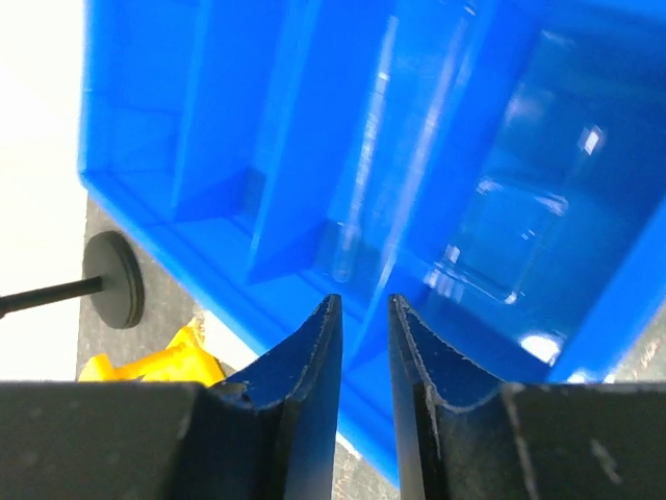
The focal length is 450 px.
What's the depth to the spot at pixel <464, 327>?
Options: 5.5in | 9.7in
9.7in
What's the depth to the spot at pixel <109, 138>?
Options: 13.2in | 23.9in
13.2in
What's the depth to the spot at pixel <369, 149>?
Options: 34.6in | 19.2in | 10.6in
10.6in
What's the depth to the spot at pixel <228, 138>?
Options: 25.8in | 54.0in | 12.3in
12.3in
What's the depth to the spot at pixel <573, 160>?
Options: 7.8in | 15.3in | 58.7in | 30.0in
7.8in
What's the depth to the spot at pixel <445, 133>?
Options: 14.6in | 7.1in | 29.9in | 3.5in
7.1in
